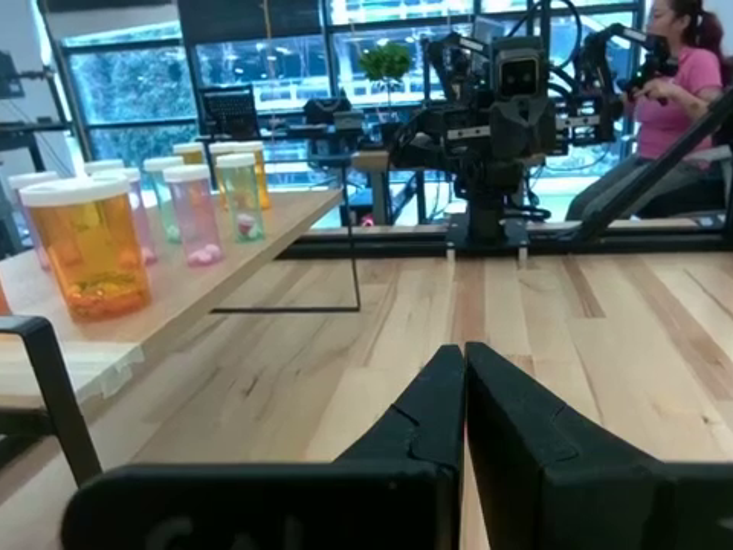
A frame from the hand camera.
The point at <564, 286> and the point at <225, 251>: which of them is farther from the lens? Reply in plain English. Comparing the point at <564, 286> with the point at <225, 251>, the object at greater depth is the point at <564, 286>.
Is it the case that the point at <115, 231> is closer to the camera than the point at <217, 434>? Reply YES or NO. YES
distance camera the point at <379, 113>
Reply in plain English. In this image, the depth of the point at <379, 113> is roughly 4221 mm.
Which is the more faraway one, the point at <578, 404> or the point at <381, 370>? Reply in plain English. Checking the point at <578, 404> against the point at <381, 370>, the farther from the camera turns out to be the point at <381, 370>.
I'd like to know the distance between the point at <379, 113> and the point at <381, 370>. Reply in plain English. The straight-line distance between the point at <379, 113> and the point at <381, 370> is 4032 mm.
Based on this photo, what's the distance between the point at <115, 231> and the point at <564, 286>? Reply in plain English. A straight line from the point at <115, 231> to the point at <564, 286> would be 514 mm long.
